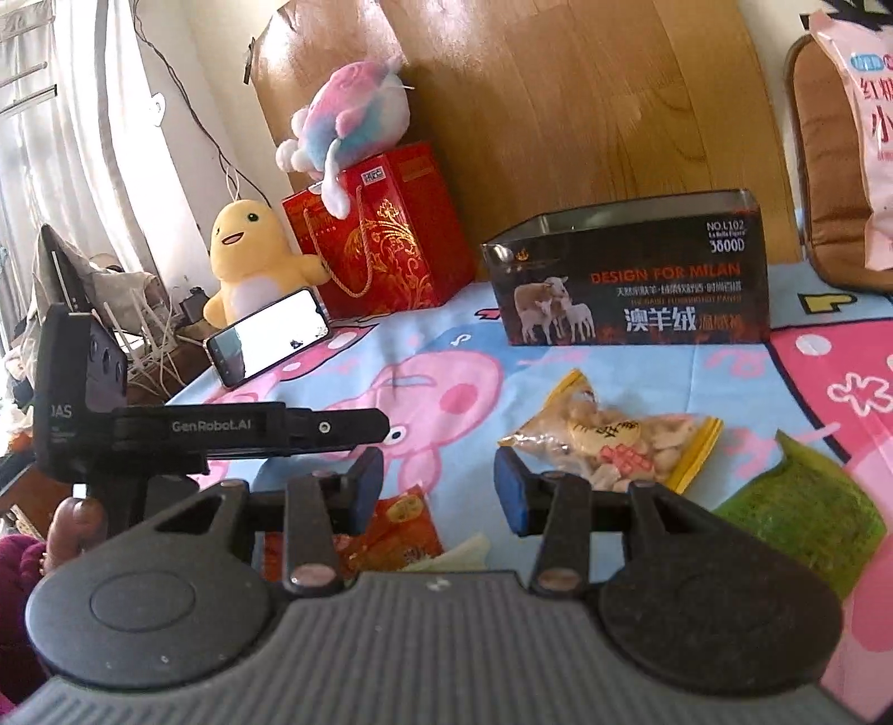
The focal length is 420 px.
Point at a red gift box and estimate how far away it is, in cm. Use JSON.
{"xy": [401, 252], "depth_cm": 48.5}
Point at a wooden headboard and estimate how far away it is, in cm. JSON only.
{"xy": [544, 104], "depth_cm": 39.2}
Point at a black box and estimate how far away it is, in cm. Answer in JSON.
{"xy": [656, 270], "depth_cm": 22.7}
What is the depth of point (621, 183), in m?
0.401
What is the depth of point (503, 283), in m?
0.302
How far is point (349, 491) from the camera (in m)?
0.091
